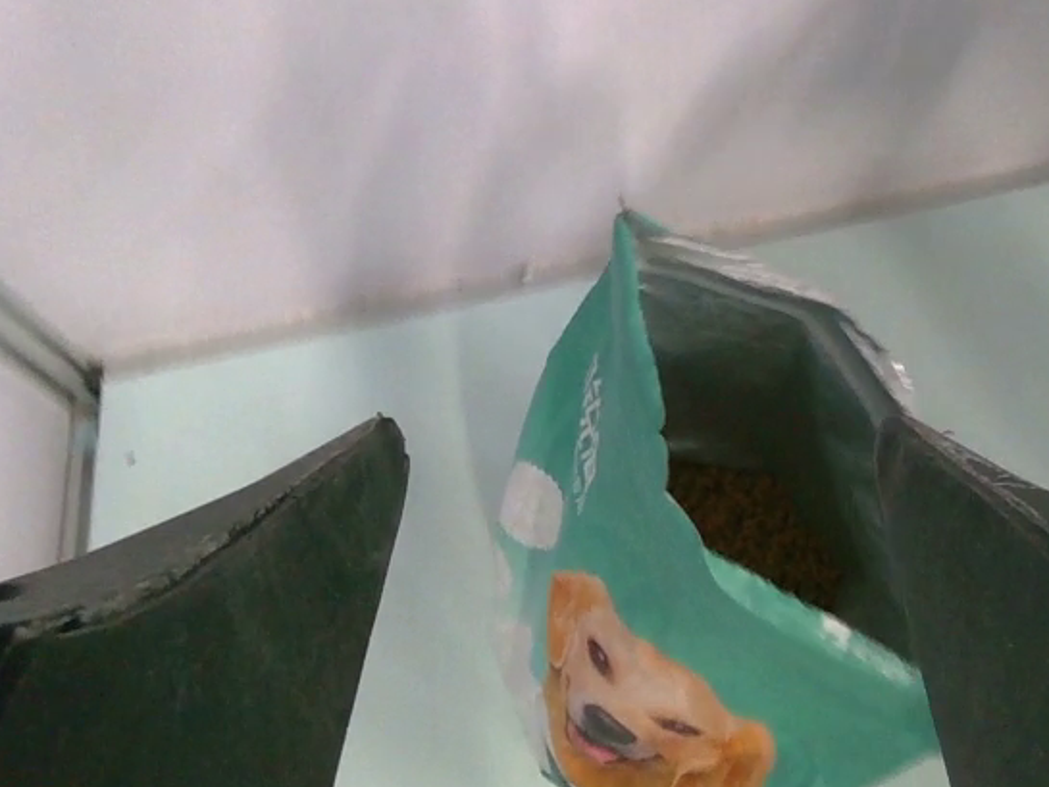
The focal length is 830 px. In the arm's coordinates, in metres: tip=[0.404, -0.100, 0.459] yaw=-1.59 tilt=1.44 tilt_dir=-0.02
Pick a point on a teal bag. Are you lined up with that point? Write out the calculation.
Teal bag: pixel (697, 689)
Where the gripper would land if it went straight down: (639, 609)
Error right in the image ≈ 0.017 m
Error up in the image ≈ -0.021 m
Image right, in the arm's axes = (cos(yaw), sin(yaw)) = (cos(-1.59), sin(-1.59)) = (-0.019, -1.000)
Image up, in the arm's axes = (-sin(yaw), cos(yaw)) = (1.000, -0.019)
Move = error right × image right + error up × image up = 0.017 × (-0.019, -1.000) + (-0.021) × (1.000, -0.019) = (-0.021, -0.017) m
Target = tip + move = (0.404, -0.100) + (-0.021, -0.017) = (0.383, -0.117) m
Distance to move = √((-0.021)² + (-0.017)²) = 0.027 m
Lined up (within 0.02 m)? 0.027 ≥ 0.02, so no
